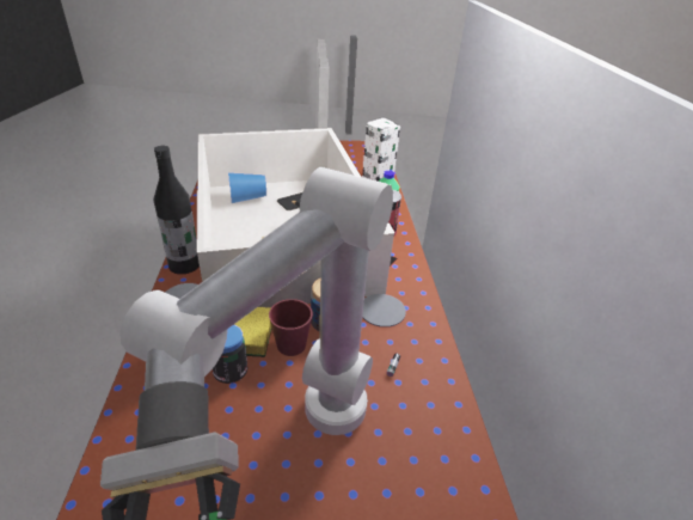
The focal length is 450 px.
How far back from the lens is the cup located at [290, 318] (inches)? Round it. Reply in plain English.
=> The cup located at [290, 318] appears at a camera distance of 36 in.
Estimate depth: the box located at [380, 148]. Give it in inches. Round it. Reply in plain English.
=> Along the camera's viewing axis, the box located at [380, 148] is 54 in out.
Would pixel [543, 460] be farther from the viewpoint than the sponge located at [256, 331]? True or false?
=> True
Depth estimate for pixel [501, 319], please. Give it in inches. Round it. Reply in plain English.
=> The distance between the lens and pixel [501, 319] is 51 in.
Length of the straight line joining pixel [679, 430] and the cup located at [290, 318] (inches)? Round it. Reply in plain English.
=> The real-world distance between pixel [679, 430] and the cup located at [290, 318] is approximately 26 in.
How far into the scene is pixel [439, 187], counting from the camera (inches)? Round it. Reply in plain English.
=> Relative to the camera, pixel [439, 187] sits at a depth of 74 in.
Is the camera more than 10 in away from pixel [287, 344]? True or false?
=> True
Which lies at the greater depth: pixel [679, 430] or pixel [207, 261]? Reply in plain English.
=> Looking at pixel [679, 430] and pixel [207, 261], the one further back is pixel [207, 261].
